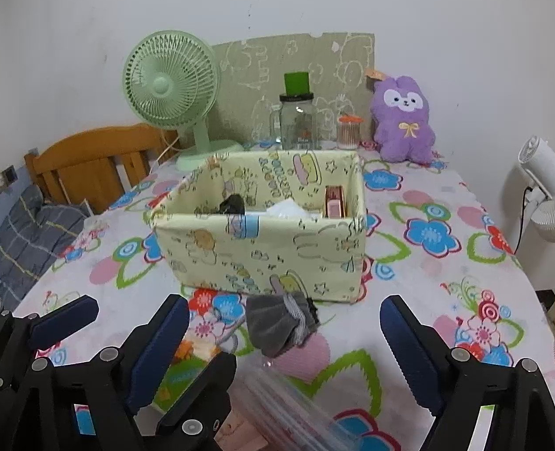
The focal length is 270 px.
Which one is farther, camera-wise: the surface at x=484, y=379 or the surface at x=489, y=90?
the surface at x=489, y=90
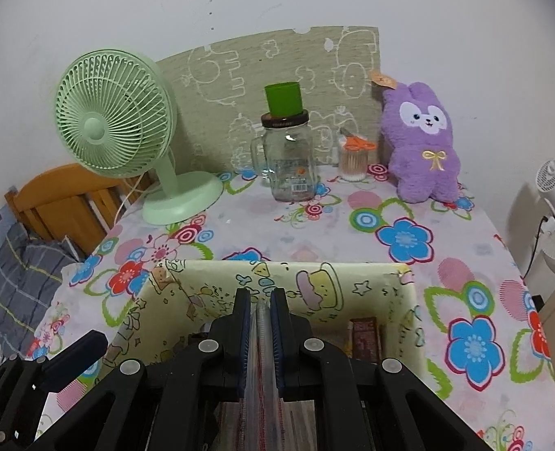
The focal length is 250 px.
Which one is farther, camera-wise: the surface at x=121, y=92 or the surface at x=380, y=92?
the surface at x=380, y=92
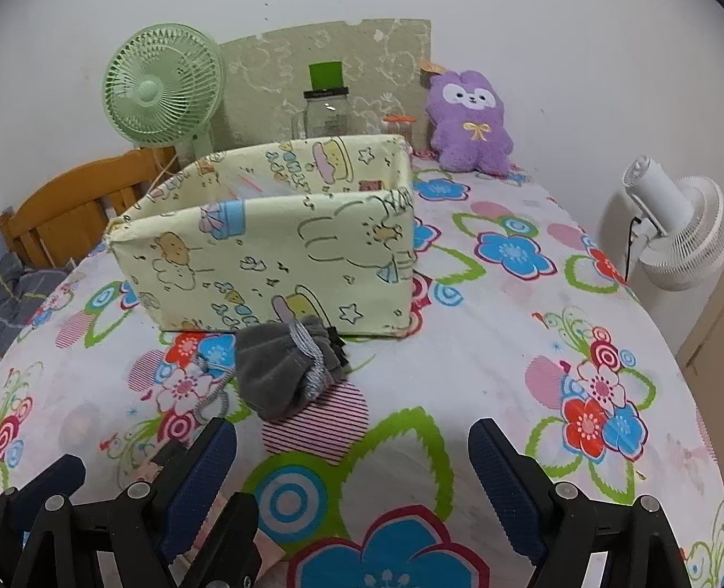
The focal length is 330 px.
Which one is farther, camera-wise: the surface at x=353, y=320 or the surface at x=406, y=411?
the surface at x=353, y=320
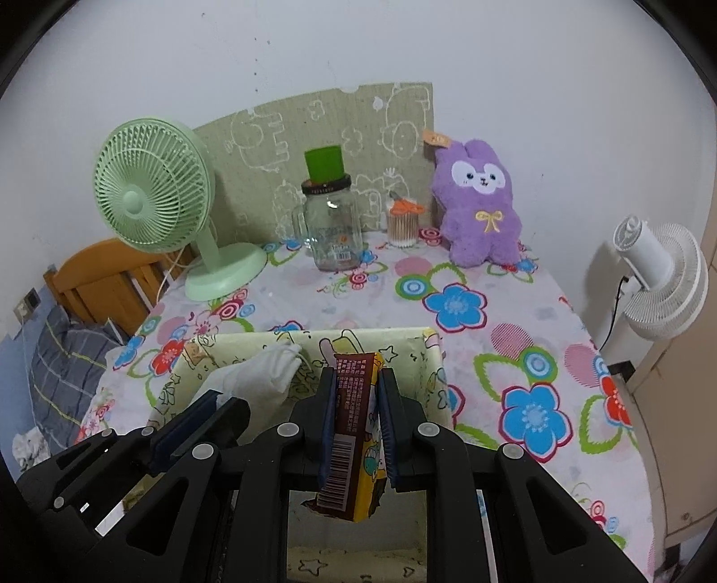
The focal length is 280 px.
Which one is farther, camera-wise: the surface at x=207, y=143 or the surface at x=298, y=374?
the surface at x=207, y=143
